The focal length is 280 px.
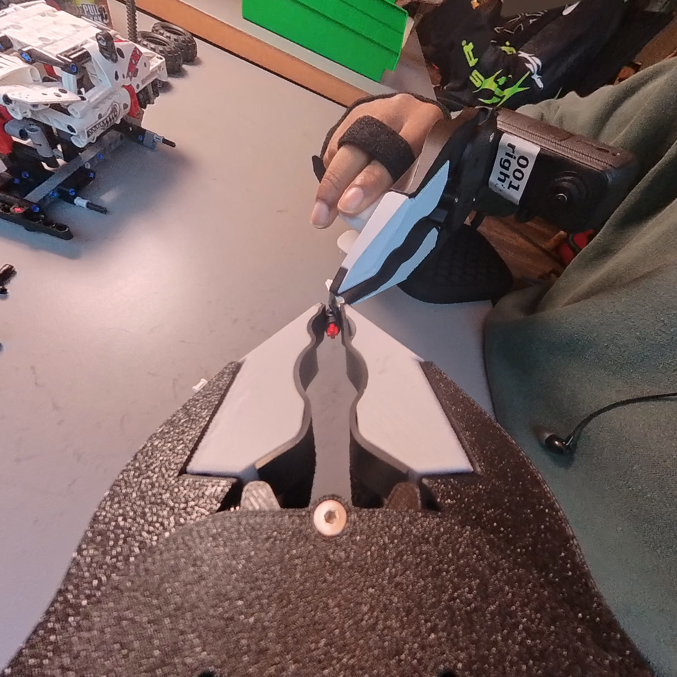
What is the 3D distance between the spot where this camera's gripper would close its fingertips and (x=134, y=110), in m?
0.262

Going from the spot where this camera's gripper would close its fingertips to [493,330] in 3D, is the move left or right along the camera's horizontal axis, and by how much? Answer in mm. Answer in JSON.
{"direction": "right", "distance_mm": 159}

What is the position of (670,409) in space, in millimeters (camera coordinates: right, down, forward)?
(200, 43, 171)

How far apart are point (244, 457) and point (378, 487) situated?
35 millimetres

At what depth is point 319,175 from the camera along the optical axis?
0.770ft

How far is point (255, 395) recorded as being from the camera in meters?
0.083

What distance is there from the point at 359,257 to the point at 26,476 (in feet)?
0.648

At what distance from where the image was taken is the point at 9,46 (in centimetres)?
18.0

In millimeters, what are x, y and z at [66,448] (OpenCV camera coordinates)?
(-141, 57, 147)

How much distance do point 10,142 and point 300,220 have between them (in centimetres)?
21.3

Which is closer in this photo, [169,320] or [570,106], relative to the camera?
[169,320]

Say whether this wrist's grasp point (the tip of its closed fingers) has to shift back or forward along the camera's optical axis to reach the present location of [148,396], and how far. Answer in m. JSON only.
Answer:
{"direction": "forward", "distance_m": 0.020}

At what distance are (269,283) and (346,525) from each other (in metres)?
0.224

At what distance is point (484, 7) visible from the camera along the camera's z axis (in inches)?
29.49

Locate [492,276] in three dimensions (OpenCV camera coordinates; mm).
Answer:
(184, -74, 340)

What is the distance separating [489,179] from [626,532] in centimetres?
24.9

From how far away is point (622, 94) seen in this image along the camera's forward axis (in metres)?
0.271

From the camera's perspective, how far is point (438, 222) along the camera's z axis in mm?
207

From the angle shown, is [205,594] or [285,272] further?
[285,272]

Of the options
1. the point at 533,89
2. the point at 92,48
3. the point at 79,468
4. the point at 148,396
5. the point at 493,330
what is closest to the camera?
the point at 79,468

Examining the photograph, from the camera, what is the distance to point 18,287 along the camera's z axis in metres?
0.181

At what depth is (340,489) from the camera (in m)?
0.180

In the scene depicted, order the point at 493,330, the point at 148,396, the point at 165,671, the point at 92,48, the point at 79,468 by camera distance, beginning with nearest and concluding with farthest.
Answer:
the point at 165,671 < the point at 79,468 < the point at 148,396 < the point at 92,48 < the point at 493,330

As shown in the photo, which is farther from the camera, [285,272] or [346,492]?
[285,272]

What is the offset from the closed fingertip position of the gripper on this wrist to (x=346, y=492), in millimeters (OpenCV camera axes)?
(5, 112, 27)

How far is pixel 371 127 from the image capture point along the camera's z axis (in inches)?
6.34

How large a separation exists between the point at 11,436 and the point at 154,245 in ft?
0.505
